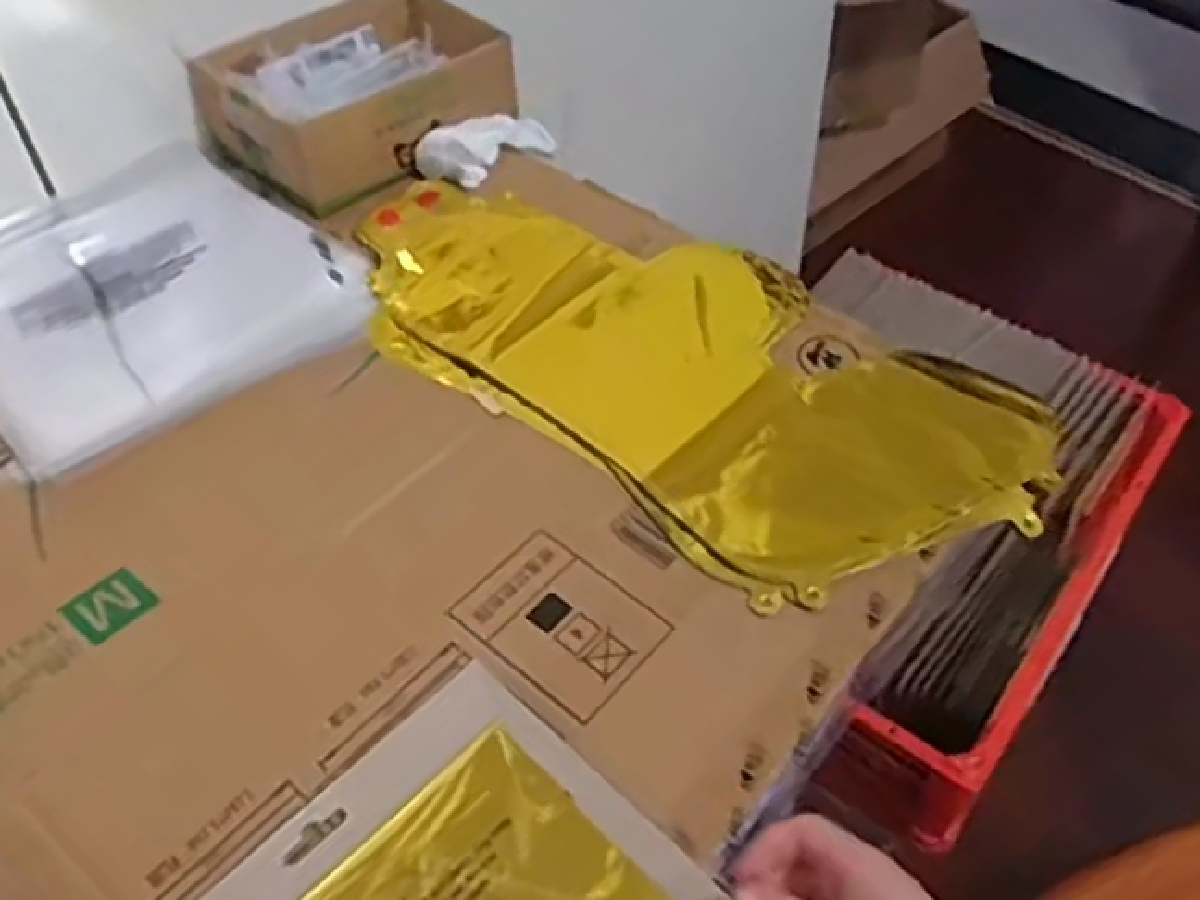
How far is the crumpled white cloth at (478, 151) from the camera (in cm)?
77.1
